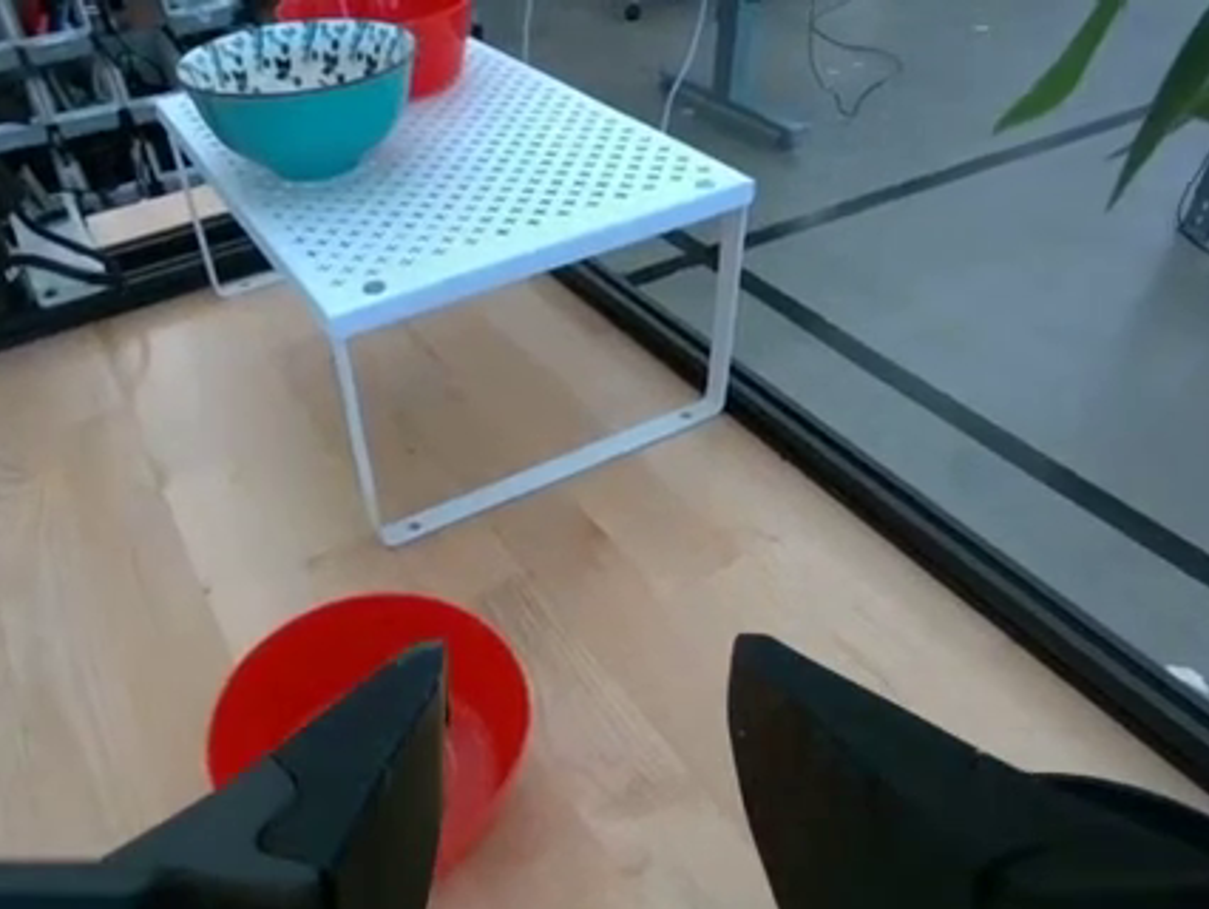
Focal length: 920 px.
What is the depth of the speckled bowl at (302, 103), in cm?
43.4
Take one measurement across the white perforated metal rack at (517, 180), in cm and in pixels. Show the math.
Real size ≈ 23.7 cm
Opposite edges: (435, 96), (586, 468)
Size in pixels = √((586 - 435)² + (468 - 96)²) = 401 px
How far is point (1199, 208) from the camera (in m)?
2.299
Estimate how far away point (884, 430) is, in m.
1.824
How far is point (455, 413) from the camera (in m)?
0.545
